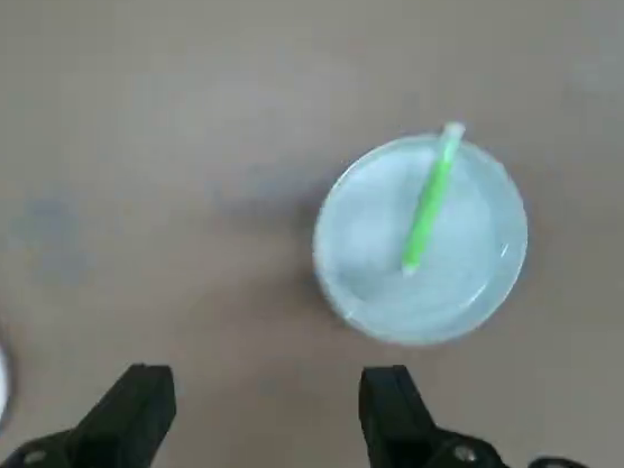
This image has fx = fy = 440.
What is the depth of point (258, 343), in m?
0.414
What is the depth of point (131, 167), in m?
0.386
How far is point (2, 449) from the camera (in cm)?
43.5
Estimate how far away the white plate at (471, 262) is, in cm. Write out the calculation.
True span ≈ 18.5 cm
Edge pixels: (319, 216), (522, 264)
Span in pixels = √((522 - 319)² + (264 - 216)²) = 209 px
Depth = focal length × true span / span in pixels = 440 × 18.5 / 209 = 38.9 cm
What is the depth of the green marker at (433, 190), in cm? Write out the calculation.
True span ≈ 13.7 cm
Edge pixels: (406, 273), (456, 122)
Span in pixels = √((456 - 406)² + (273 - 122)²) = 159 px
Depth = focal length × true span / span in pixels = 440 × 13.7 / 159 = 37.9 cm
